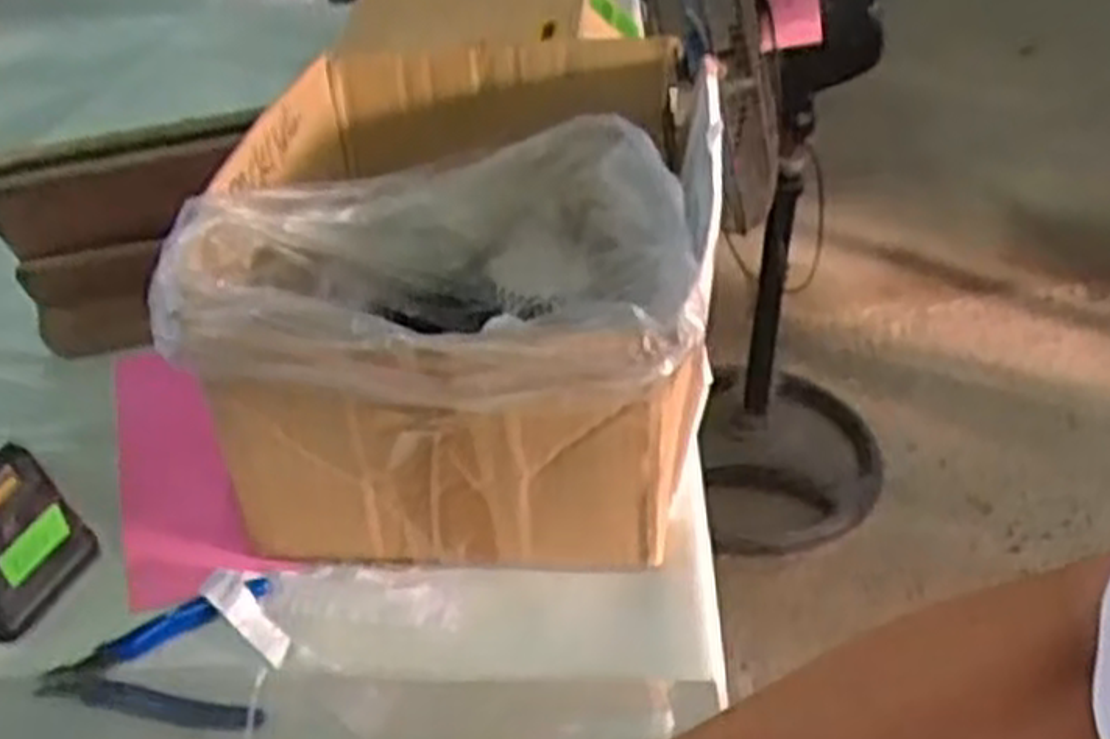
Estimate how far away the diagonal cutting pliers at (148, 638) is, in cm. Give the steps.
Opposite edges: (38, 686), (263, 719)
Actual size across the line of sight ≈ 11.6 cm
Size in the image = √((263 − 38)² + (719 − 686)²) = 227 px
Focal length ≈ 1190 px
Distance = focal length × actual size / size in the image = 1190 × 11.6 / 227 = 60.8 cm
